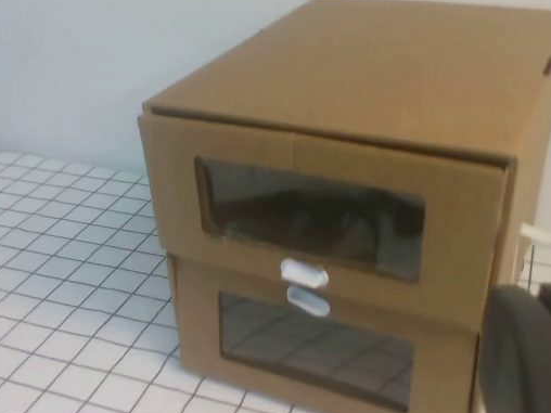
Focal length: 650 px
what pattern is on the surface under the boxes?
a grid of dark lines
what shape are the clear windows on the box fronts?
rectangular with rounded corners
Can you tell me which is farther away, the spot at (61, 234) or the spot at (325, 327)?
spot at (61, 234)
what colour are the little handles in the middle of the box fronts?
The little handles are white.
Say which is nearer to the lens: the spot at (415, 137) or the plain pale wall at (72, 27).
spot at (415, 137)
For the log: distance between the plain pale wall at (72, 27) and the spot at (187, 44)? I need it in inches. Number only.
7.2
